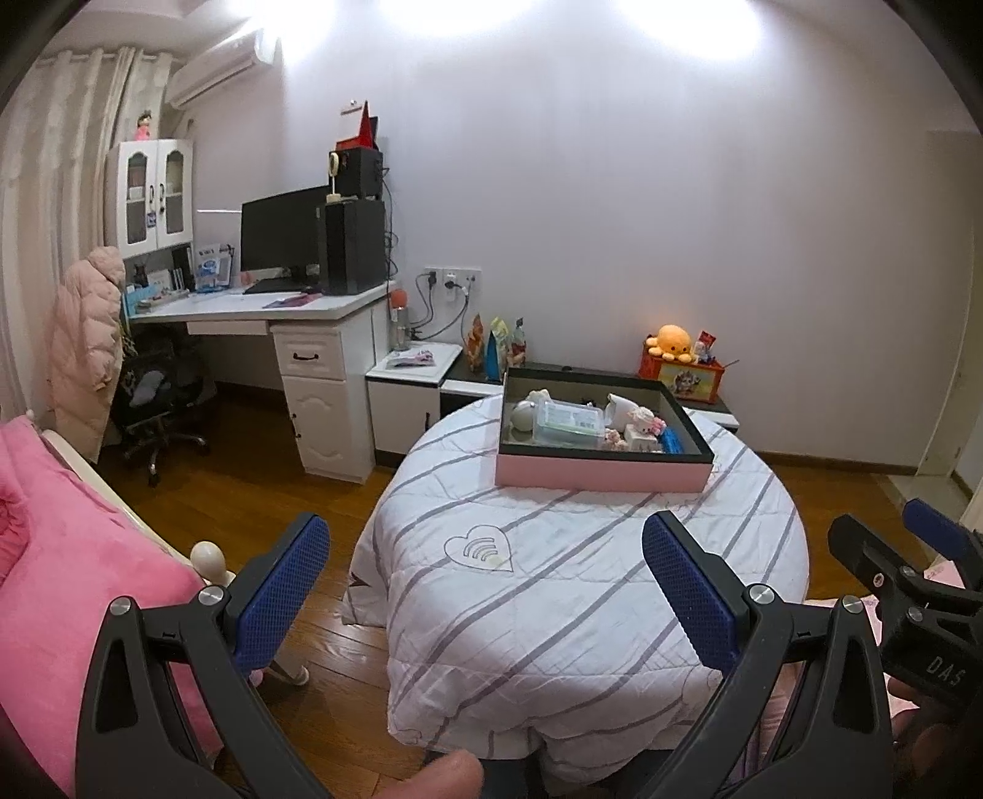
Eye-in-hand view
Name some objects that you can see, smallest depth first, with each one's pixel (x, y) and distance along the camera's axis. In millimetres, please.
pink box: [520, 463], 442 mm
clear plastic container: [556, 423], 460 mm
white plush toy: [643, 420], 503 mm
black speaker: [360, 174], 1181 mm
black speaker: [352, 259], 1303 mm
orange octopus plush: [671, 343], 1337 mm
black computer monitor: [280, 231], 1433 mm

